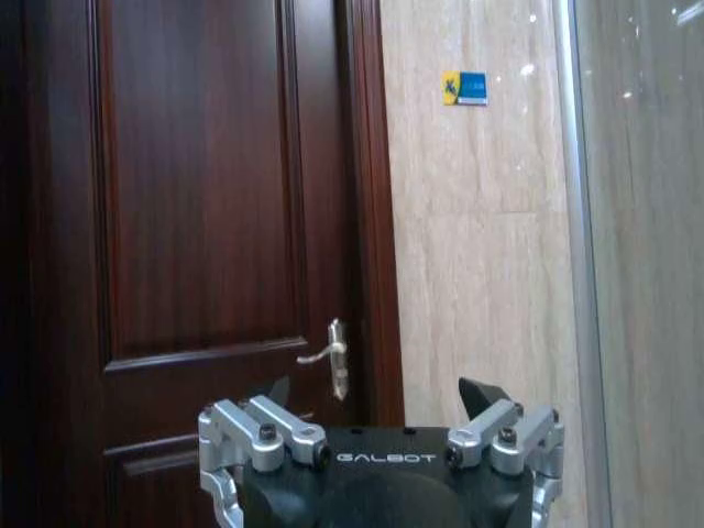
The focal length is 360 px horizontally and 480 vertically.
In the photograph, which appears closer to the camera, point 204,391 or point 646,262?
point 204,391

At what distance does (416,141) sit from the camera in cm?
84.1

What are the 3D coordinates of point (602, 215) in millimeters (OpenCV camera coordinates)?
(615, -96, 902)

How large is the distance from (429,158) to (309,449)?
775 millimetres

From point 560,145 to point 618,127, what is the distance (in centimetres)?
13.7

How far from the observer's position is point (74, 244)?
0.735 m

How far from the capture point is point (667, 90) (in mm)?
883

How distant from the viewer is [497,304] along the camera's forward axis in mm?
868

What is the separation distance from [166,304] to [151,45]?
1.431 ft

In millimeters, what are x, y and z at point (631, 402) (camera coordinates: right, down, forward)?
(658, 246, 859)

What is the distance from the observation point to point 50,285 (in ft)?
2.358

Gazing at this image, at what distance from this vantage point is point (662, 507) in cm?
84.0

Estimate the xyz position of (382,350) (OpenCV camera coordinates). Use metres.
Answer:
(0.051, 0.136, 0.770)

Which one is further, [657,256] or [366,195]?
[657,256]

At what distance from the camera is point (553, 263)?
3.008 ft

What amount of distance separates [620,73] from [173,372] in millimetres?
1208

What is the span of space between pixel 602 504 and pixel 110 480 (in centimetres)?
111.8

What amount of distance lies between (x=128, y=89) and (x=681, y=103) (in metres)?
1.292

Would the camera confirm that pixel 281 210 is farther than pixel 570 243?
No

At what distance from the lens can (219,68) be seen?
833mm

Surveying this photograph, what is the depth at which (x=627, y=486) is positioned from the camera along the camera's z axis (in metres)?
0.846
